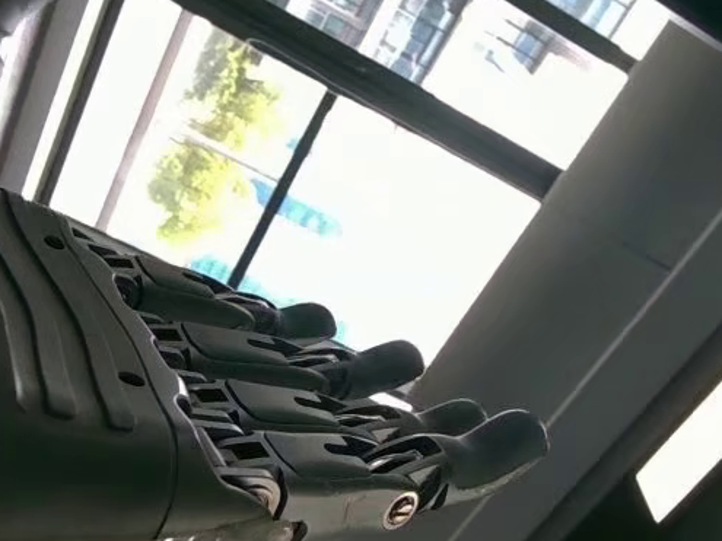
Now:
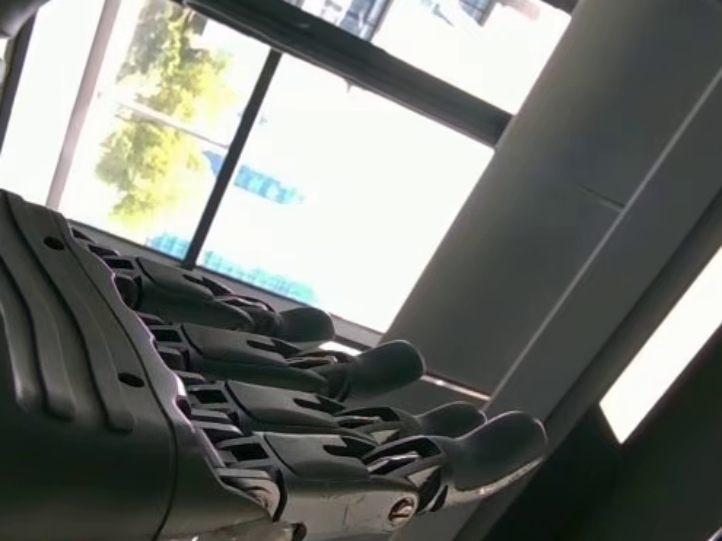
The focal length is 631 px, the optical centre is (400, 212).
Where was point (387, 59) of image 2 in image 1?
[437, 104]
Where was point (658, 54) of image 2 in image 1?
[715, 118]
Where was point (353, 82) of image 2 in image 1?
[402, 125]
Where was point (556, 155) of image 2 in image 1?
[603, 212]
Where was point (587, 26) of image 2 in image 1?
[643, 88]
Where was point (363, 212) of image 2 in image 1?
[403, 253]
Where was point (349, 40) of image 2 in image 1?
[400, 82]
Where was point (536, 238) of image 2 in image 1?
[576, 294]
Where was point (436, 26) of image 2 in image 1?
[488, 72]
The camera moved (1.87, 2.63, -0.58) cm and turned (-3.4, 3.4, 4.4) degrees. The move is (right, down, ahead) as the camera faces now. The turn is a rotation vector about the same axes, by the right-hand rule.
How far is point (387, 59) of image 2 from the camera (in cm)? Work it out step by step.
Match in image 1: (437, 104)
Lens distortion: small
With the camera's turn undone = (437, 104) rotated by (3.4, -3.4, -4.4) degrees = (390, 64)
Shift in y = 64 - 59 = 5 px, too small to triangulate
Depth ≈ 295.3 cm
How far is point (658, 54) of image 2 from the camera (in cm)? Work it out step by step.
Match in image 1: (715, 118)
Lens distortion: small
With the camera's turn undone = (715, 118) rotated by (3.4, -3.4, -4.4) degrees = (664, 60)
Shift in x = 664 - 658 = 6 px, too small to triangulate
Depth ≈ 255.0 cm
